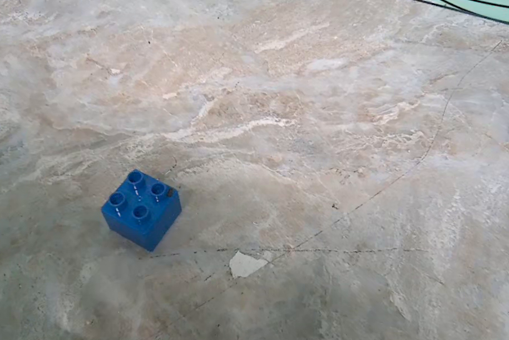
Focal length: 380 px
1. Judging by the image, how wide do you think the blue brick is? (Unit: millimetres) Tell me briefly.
36 mm, roughly.
